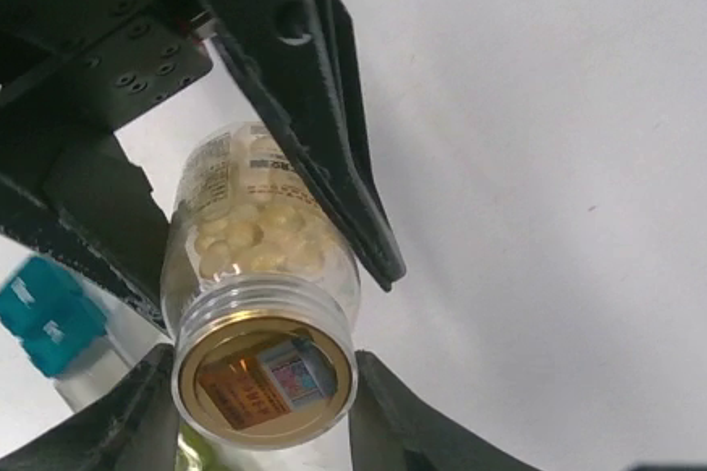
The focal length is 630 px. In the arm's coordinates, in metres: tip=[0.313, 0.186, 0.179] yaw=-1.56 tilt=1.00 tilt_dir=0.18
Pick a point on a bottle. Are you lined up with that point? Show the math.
Bottle: pixel (261, 279)
Where the gripper would land if lowered vertically: (266, 362)
Gap right in the image ≈ 0.004 m
Gap up in the image ≈ 0.018 m
Image right, in the arm's axes = (cos(yaw), sin(yaw)) = (cos(-1.56), sin(-1.56)) = (0.011, -1.000)
Image up, in the arm's axes = (-sin(yaw), cos(yaw)) = (1.000, 0.011)
Move = gap right × image right + gap up × image up = 0.004 × (0.011, -1.000) + 0.018 × (1.000, 0.011) = (0.018, -0.004) m
Goal = tip + move = (0.313, 0.186) + (0.018, -0.004) = (0.331, 0.182) m
Length of the move = √(0.018² + (-0.004)²) = 0.018 m
Lined up (within 0.02 m)? 0.018 < 0.02, so yes
